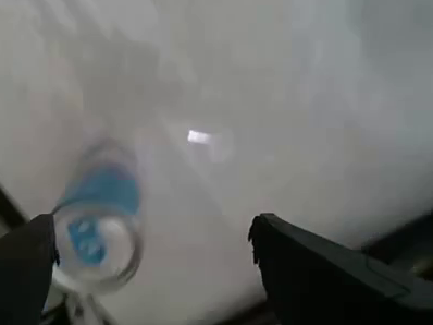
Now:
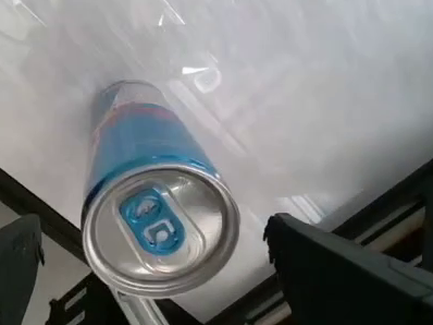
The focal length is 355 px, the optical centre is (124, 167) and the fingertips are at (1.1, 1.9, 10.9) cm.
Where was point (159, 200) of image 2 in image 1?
[93, 226]
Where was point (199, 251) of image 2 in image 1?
[114, 270]
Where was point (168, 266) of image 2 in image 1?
[92, 273]
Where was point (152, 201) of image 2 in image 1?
[89, 225]
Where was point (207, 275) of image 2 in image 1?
[116, 287]
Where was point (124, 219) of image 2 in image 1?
[70, 233]
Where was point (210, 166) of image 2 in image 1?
[138, 217]
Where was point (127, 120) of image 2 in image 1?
[99, 171]
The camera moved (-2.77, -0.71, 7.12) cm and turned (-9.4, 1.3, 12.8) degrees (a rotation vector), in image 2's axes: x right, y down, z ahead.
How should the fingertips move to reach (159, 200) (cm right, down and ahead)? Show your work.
Match in image 1: (93, 226)
Lens distortion: small
With the camera's turn undone = (93, 226) rotated by (9.4, -1.3, -12.8) degrees = (93, 174)
Parallax in x = 93 - 159 = -66 px
Pixels from centre = 93 - 124 = -31 px
Depth = (focal length × move right - pixels from centre × move ahead) / parallax = (355 × (-2.77) - (-31) × 7.12) / (-66) = (-983.35 - (-220.72)) / (-66) = -762.63 / (-66) = 11.6 cm
Right of the camera = (x - centre x) × depth / focal length = (159 - 124) × 11.6 / 355 = 1.1 cm
Down from the camera = (y - centre y) × depth / focal length = (200 - 167) × 11.6 / 355 = 1.1 cm
From the fingertips = (right, down, depth) - fingertips = (1.1, 1.1, 11.6) - (1.1, 1.9, 10.9) = (0.0, -0.8, 0.7) cm
Between the fingers? maybe
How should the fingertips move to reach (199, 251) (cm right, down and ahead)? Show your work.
Match in image 1: (114, 270)
Lens distortion: small
With the camera's turn undone = (114, 270) rotated by (9.4, -1.3, -12.8) degrees = (122, 210)
Parallax in x = 122 - 199 = -77 px
Pixels from centre = 122 - 124 = -2 px
Depth = (focal length × move right - pixels from centre × move ahead) / parallax = (355 × (-2.77) - (-2) × 7.12) / (-77) = (-983.35 - (-14.24)) / (-77) = -969.11 / (-77) = 12.6 cm
Right of the camera = (x - centre x) × depth / focal length = (199 - 124) × 12.6 / 355 = 2.7 cm
Down from the camera = (y - centre y) × depth / focal length = (251 - 167) × 12.6 / 355 = 3.0 cm
From the fingertips = (right, down, depth) - fingertips = (2.7, 3.0, 12.6) - (1.1, 1.9, 10.9) = (1.6, 1.1, 1.7) cm
Between the fingers? maybe
